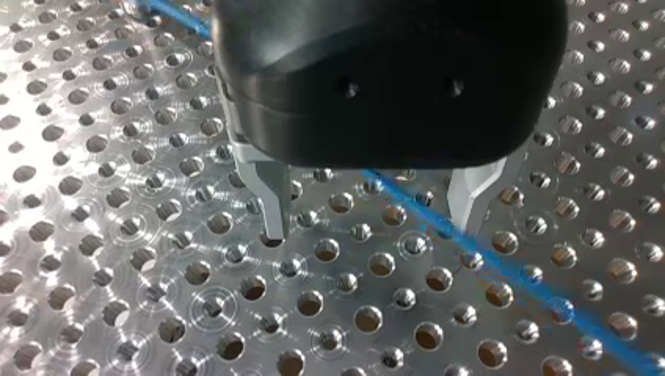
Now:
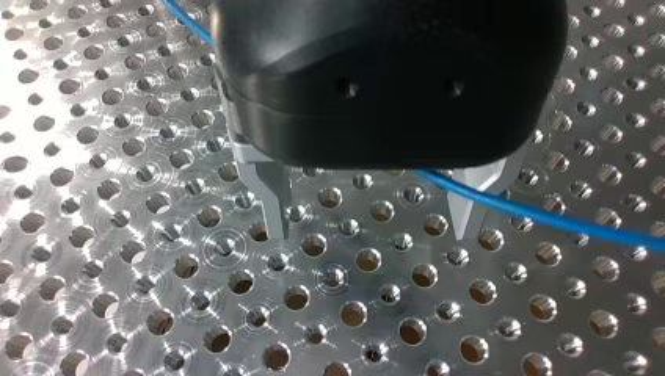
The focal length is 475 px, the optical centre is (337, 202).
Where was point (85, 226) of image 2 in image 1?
[95, 234]
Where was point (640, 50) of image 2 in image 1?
[646, 54]
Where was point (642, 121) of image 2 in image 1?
[651, 123]
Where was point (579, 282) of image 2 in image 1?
[596, 284]
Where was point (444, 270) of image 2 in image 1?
[459, 273]
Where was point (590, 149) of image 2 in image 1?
[601, 151]
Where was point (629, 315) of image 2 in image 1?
[649, 317]
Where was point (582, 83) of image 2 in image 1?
[590, 87]
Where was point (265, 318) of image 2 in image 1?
[279, 325]
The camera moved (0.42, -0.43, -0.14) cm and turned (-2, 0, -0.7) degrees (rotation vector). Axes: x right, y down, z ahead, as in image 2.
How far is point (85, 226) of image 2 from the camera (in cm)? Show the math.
Match in image 1: (95, 234)
Lens distortion: small
With the camera's turn undone = (95, 234) rotated by (2, 0, 0.7) degrees = (95, 214)
Parallax in y = 214 − 226 = -12 px
Pixels from centre = 214 − 202 = 12 px
Depth = (focal length × move down − pixels from centre × move ahead) ÷ parallax = (475 × (-0.43) − 12 × (-0.14)) ÷ (-12) = (-204.25 − (-1.68)) ÷ (-12) = -202.57 ÷ (-12) = 16.9 cm
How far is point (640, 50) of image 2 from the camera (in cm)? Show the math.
Match in image 1: (646, 54)
Lens distortion: small
With the camera's turn undone = (646, 54) rotated by (2, 0, 0.7) degrees = (651, 39)
Parallax in x = 651 − 640 = 11 px
Pixels from centre = 651 − 337 = 314 px
Depth = (focal length × move right − pixels from centre × move ahead) ÷ parallax = (475 × 0.42 − 314 × (-0.14)) ÷ 11 = (199.5 − (-43.96)) ÷ 11 = 243.46 ÷ 11 = 22.1 cm
